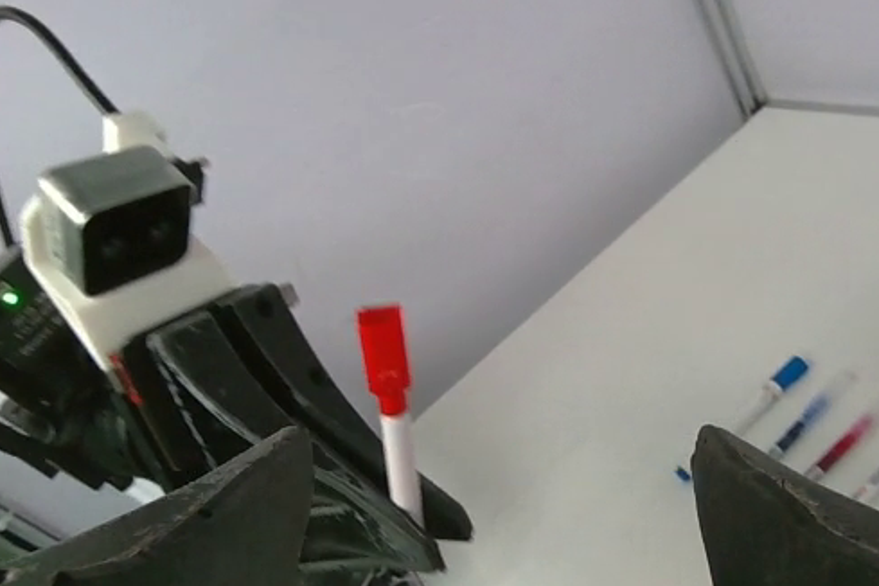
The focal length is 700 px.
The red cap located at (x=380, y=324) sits twenty centimetres from the camera.
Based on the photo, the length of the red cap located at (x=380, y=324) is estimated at three centimetres.
